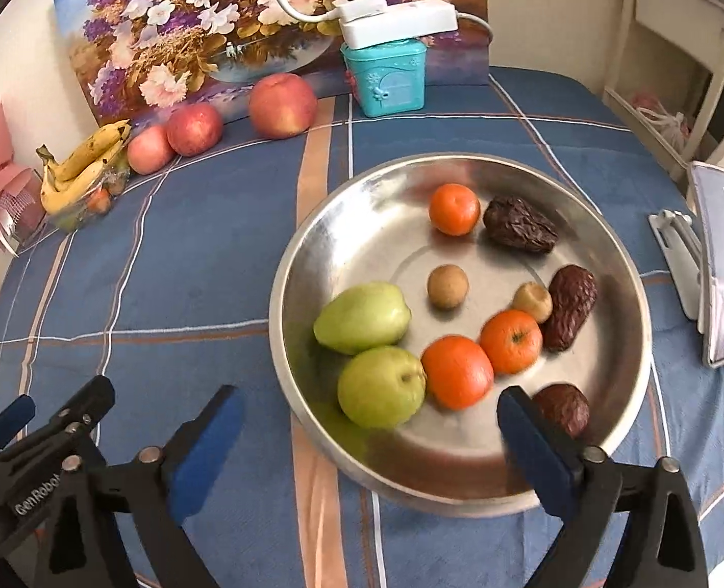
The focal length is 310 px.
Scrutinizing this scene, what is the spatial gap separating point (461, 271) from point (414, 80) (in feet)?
0.747

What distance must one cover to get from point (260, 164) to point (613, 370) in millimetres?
340

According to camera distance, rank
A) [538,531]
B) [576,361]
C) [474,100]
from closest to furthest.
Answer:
[538,531]
[576,361]
[474,100]

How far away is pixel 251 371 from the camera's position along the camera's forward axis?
18.8 cm

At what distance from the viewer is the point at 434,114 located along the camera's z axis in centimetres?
29.1

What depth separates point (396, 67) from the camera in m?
0.250

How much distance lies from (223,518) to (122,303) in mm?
214

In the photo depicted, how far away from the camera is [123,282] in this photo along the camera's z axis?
0.809ft

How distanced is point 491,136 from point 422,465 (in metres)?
0.290

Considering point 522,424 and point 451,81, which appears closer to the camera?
point 522,424

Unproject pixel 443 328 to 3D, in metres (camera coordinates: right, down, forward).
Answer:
(0.049, 0.021, 0.184)

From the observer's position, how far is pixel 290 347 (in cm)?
16.3

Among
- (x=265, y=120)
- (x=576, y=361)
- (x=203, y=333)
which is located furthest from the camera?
(x=265, y=120)

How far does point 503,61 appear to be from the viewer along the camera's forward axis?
1.156 ft

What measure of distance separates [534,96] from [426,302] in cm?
34.6

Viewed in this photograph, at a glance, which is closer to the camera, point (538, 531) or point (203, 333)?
point (538, 531)

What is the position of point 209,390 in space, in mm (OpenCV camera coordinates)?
(-103, 64, 185)

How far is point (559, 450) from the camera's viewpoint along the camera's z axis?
0.207 ft

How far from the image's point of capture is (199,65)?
0.286m

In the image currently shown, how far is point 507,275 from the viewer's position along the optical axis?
194 millimetres

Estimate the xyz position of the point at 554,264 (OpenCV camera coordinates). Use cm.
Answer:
(13.6, -2.1, 19.0)

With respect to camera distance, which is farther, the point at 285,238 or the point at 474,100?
the point at 474,100

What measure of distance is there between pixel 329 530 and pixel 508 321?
0.151 metres
